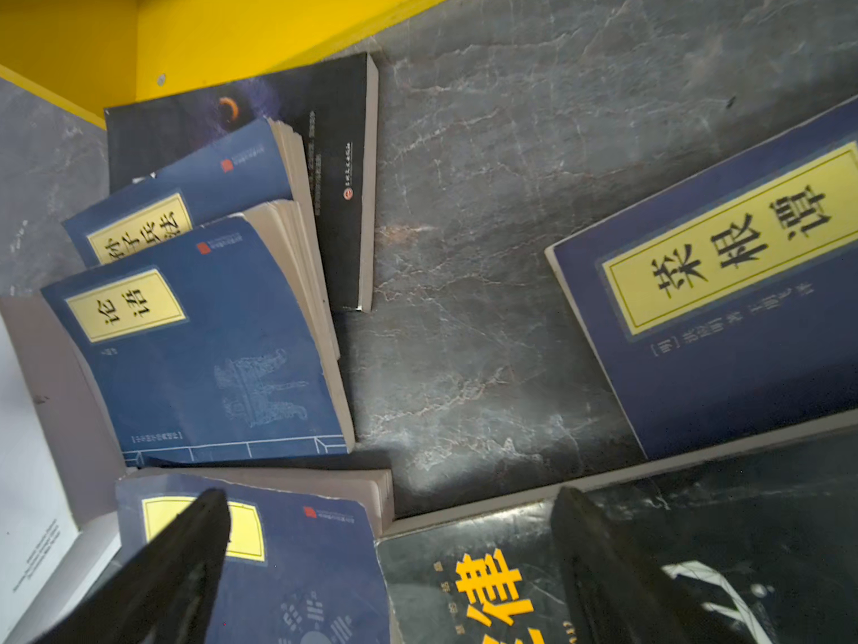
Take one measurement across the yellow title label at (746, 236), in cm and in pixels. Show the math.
Physical size ≈ 3.0 cm
Edges: (731, 200), (765, 278)
Apparent size = √((765 − 731)² + (278 − 200)²) = 85 px
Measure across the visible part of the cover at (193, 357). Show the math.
Physical size ≈ 12.9 cm
Edges: (151, 247), (233, 459)
Apparent size = √((233 − 151)² + (459 − 247)²) = 227 px
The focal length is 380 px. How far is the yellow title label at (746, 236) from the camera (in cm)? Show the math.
Distance from the camera = focal length × physical size ÷ apparent size = 380 × 3.0 ÷ 85 = 13.4 cm
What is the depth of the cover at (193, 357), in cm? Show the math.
Distance from the camera = focal length × physical size ÷ apparent size = 380 × 12.9 ÷ 227 = 21.6 cm
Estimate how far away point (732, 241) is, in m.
0.143
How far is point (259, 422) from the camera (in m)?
0.224
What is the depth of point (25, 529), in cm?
24.7
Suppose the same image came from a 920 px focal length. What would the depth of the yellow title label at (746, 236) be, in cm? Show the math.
Distance from the camera = focal length × physical size ÷ apparent size = 920 × 3.0 ÷ 85 = 32.5 cm
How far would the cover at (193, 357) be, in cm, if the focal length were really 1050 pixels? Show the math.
Distance from the camera = focal length × physical size ÷ apparent size = 1050 × 12.9 ÷ 227 = 59.7 cm
